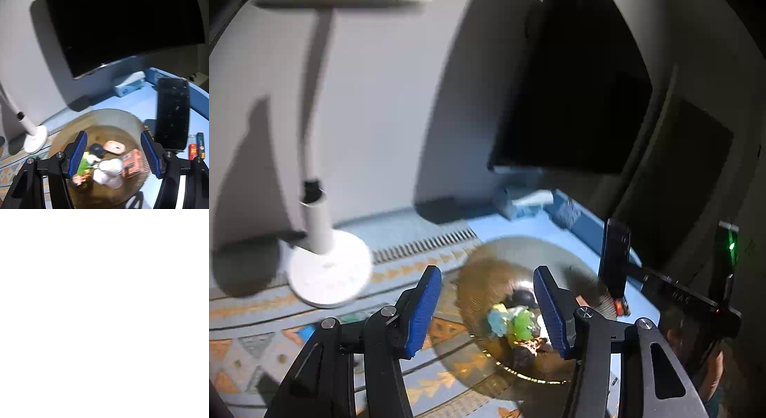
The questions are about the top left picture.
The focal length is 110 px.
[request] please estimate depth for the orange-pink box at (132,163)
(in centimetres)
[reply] The depth is 20.2 centimetres.
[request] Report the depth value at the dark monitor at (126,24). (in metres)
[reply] 0.306 metres.
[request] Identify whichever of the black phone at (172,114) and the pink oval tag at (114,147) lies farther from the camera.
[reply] That would be the pink oval tag.
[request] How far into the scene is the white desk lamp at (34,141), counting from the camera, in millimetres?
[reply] Close to 368 millimetres.
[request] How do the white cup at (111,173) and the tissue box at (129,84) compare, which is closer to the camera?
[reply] Going with the white cup.
